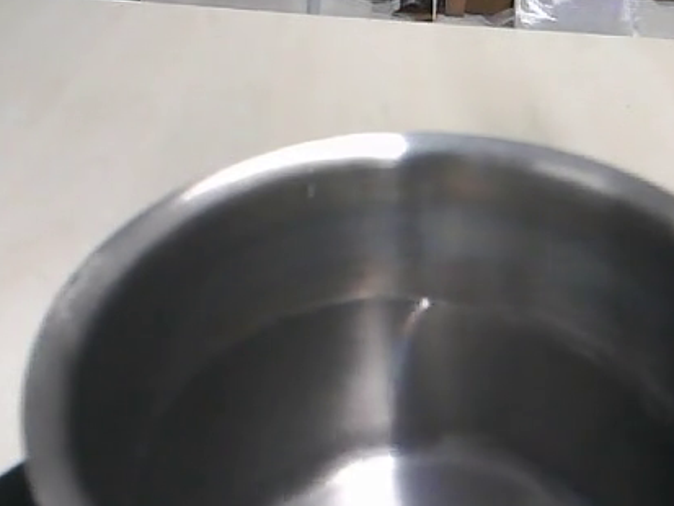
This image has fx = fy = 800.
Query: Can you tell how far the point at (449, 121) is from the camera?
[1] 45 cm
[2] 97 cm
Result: 1
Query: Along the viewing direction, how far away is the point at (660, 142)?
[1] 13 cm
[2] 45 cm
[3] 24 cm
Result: 2
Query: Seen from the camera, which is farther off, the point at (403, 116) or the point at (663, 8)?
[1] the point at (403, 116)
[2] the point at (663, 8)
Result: 2
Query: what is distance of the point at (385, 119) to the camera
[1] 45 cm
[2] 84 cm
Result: 1
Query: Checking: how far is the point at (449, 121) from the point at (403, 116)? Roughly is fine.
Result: 3 cm
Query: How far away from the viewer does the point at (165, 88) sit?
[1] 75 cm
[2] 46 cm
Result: 2
